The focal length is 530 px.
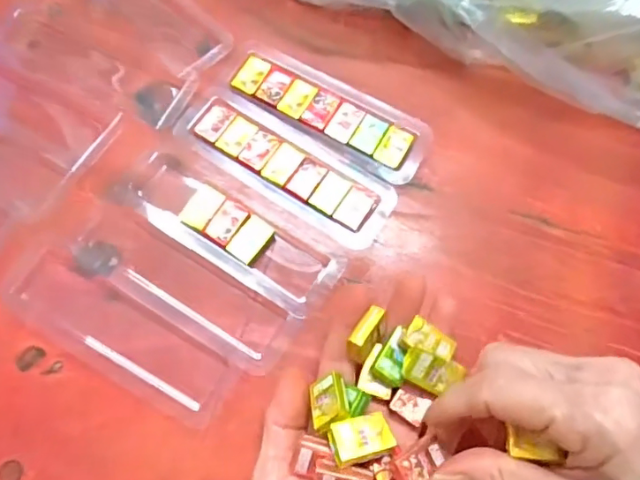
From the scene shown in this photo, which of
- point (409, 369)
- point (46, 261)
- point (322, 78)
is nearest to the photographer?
point (409, 369)

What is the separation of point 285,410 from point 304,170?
0.140 meters

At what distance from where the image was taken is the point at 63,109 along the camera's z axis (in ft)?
1.098

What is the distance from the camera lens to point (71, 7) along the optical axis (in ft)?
1.216

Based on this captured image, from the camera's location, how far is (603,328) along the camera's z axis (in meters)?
0.307

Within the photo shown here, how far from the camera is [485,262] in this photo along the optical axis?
307 millimetres

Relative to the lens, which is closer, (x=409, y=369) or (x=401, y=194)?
(x=409, y=369)

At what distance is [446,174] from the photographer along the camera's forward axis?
328mm

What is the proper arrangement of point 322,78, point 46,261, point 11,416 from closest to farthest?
1. point 11,416
2. point 46,261
3. point 322,78

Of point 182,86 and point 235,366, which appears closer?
point 235,366

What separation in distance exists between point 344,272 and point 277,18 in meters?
0.198

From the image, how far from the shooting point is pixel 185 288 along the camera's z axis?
0.297m

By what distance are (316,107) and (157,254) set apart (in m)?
0.133

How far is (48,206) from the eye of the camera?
1.027 feet

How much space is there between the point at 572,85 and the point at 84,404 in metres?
0.339

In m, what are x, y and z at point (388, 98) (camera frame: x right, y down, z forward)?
(0.047, -0.098, 0.362)

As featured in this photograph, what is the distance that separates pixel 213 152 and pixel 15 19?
0.180 meters

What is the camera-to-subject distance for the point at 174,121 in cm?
32.6

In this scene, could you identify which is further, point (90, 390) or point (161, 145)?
point (161, 145)

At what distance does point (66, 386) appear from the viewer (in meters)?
0.278

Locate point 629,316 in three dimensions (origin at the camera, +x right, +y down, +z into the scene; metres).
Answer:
(0.183, 0.045, 0.310)

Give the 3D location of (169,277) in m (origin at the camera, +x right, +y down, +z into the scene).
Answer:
(-0.085, 0.021, 0.299)

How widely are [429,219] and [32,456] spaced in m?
0.249
